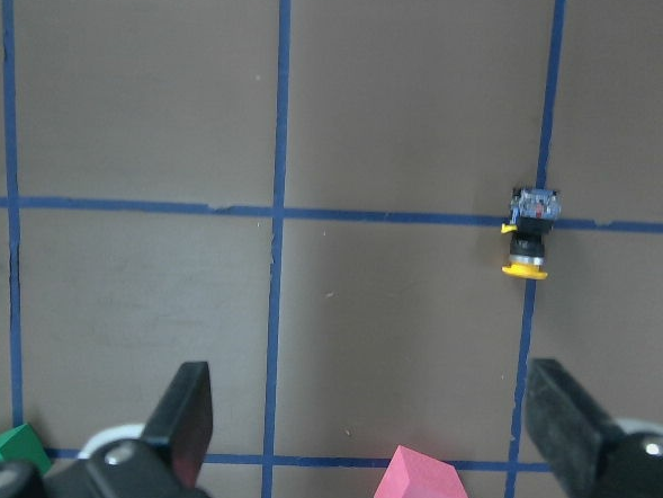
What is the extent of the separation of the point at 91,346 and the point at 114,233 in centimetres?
10.9

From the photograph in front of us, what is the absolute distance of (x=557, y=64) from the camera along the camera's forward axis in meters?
0.466

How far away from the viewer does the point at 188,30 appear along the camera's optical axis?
1.488ft

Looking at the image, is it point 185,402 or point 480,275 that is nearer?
point 185,402

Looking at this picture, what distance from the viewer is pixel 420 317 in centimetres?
49.6

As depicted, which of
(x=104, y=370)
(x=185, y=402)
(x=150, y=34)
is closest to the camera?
(x=185, y=402)

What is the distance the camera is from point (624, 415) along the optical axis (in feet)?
1.688

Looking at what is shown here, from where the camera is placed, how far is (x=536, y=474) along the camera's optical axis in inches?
20.49

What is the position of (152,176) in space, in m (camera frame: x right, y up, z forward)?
(-0.160, 0.065, 0.470)

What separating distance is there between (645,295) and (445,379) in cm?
20.5

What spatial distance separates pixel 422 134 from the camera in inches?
18.57

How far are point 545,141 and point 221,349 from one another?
1.162ft

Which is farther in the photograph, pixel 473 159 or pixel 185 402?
pixel 473 159

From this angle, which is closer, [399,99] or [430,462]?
[399,99]

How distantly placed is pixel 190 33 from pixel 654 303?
19.40 inches

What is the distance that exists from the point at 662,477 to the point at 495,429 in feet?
1.497

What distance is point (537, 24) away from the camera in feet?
1.511

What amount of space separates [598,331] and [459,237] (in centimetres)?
16.3

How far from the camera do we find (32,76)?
17.93 inches

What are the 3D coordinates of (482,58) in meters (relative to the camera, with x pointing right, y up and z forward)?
(0.133, 0.169, 0.463)

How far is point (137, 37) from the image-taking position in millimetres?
453

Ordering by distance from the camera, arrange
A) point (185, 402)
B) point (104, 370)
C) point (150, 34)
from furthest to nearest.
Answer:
point (104, 370), point (150, 34), point (185, 402)

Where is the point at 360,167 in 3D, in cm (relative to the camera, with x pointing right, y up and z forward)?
(2.6, 7.4, 47.4)
